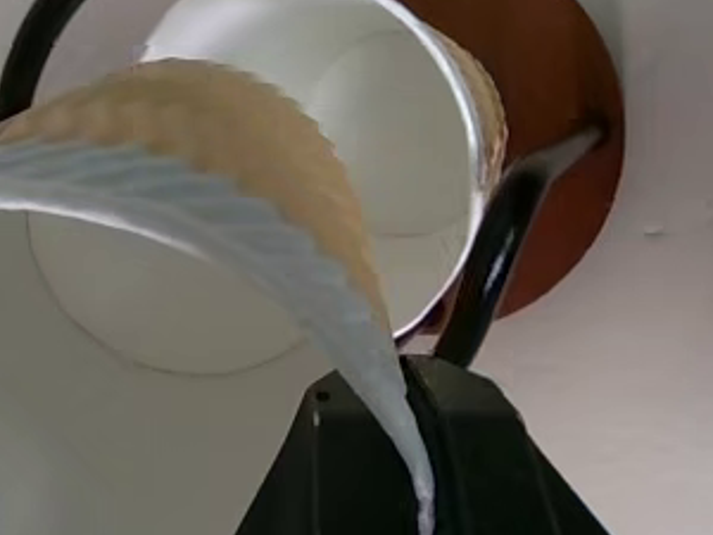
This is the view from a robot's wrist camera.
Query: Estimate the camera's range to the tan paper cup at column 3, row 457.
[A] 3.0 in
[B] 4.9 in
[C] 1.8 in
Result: [B]
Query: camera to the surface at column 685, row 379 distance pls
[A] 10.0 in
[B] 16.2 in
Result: [A]
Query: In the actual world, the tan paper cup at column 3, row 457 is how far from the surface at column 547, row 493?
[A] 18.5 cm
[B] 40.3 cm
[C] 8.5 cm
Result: [C]
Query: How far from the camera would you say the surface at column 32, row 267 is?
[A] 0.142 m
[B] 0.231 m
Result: [A]
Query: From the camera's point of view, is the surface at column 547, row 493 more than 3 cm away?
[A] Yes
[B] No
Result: [A]
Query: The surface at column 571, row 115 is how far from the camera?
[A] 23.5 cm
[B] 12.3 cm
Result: [A]
